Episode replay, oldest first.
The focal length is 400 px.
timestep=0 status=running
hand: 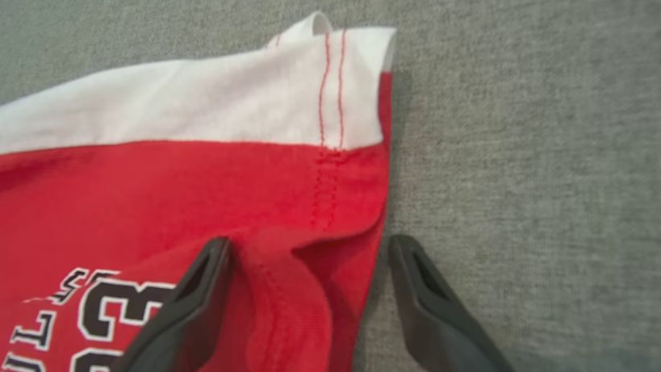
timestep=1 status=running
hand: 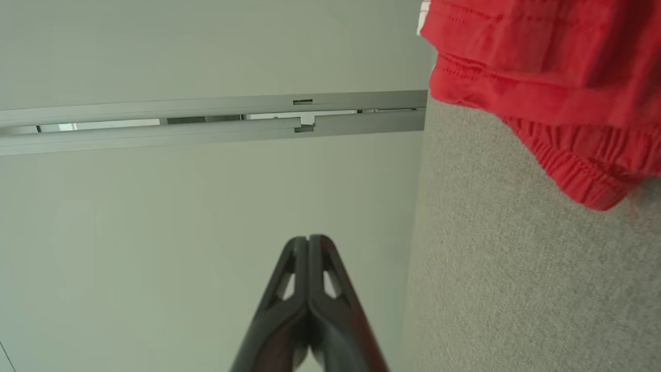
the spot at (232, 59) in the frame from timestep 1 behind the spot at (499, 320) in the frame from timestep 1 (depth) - 332 millimeters.
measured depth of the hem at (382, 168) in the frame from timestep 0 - 97 millimeters.
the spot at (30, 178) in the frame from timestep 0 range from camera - 142 millimeters.
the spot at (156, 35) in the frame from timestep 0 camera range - 151 millimeters.
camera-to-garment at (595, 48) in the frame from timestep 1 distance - 114 millimeters.
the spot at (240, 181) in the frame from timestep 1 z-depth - 684 millimeters.
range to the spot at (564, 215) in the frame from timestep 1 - 214 millimeters.
